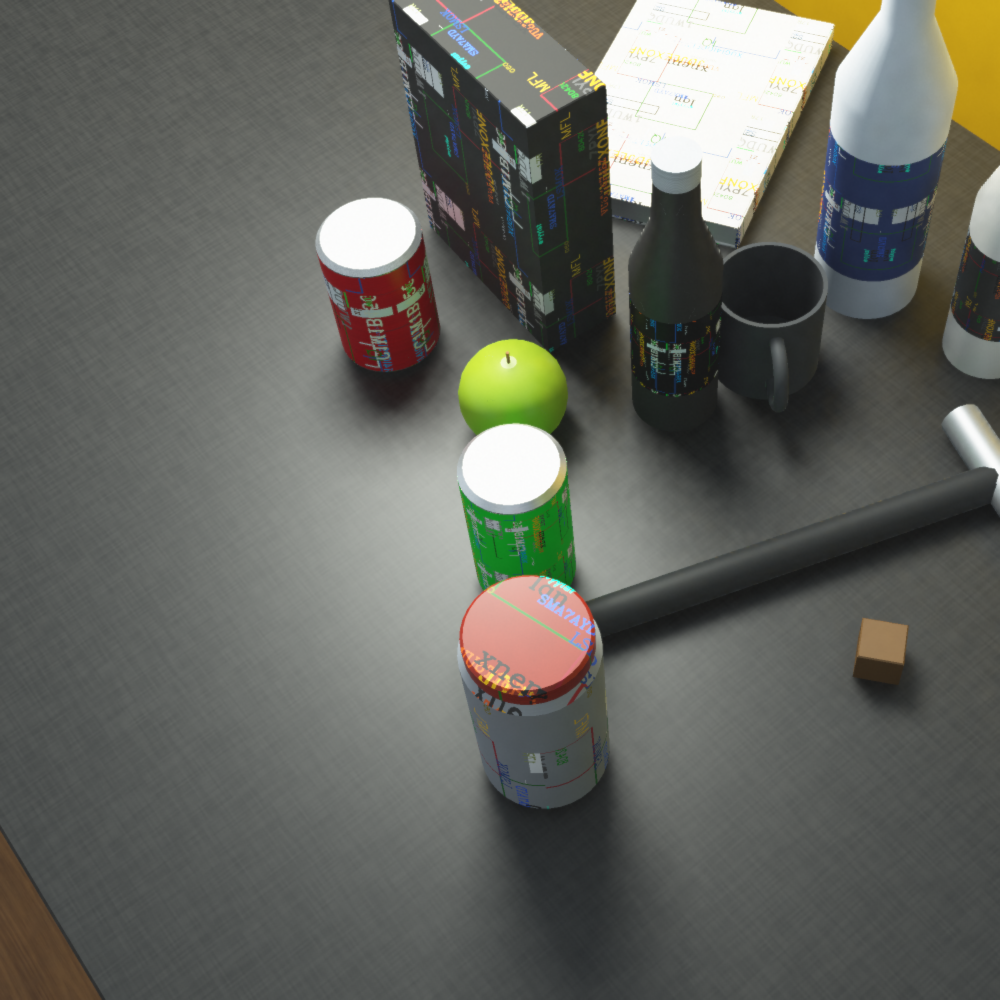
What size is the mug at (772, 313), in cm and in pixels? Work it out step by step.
Real span ≈ 11.1 cm
Edge pixels: (769, 403), (776, 242)
Span in the image = sqrt((776 - 769)^2 + (403 - 242)^2) = 161 px
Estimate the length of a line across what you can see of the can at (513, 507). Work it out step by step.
Real span ≈ 6.4 cm
Edge pixels: (464, 512), (570, 502)
Span in the image = sqrt((570 - 464)^2 + (512 - 502)^2) = 106 px
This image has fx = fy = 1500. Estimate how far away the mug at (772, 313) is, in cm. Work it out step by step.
Depth = focal length * real span / span in the image = 1500 * 11.1 / 161 = 103.4 cm
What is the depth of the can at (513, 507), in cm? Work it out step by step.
Depth = focal length * real span / span in the image = 1500 * 6.4 / 106 = 90.6 cm
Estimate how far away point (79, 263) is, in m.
1.19
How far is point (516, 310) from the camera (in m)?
1.10
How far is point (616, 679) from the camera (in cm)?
94.1
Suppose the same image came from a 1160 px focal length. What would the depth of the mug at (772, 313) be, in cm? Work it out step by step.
Depth = focal length * real span / span in the image = 1160 * 11.1 / 161 = 80.0 cm
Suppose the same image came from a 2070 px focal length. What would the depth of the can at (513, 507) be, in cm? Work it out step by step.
Depth = focal length * real span / span in the image = 2070 * 6.4 / 106 = 125.0 cm
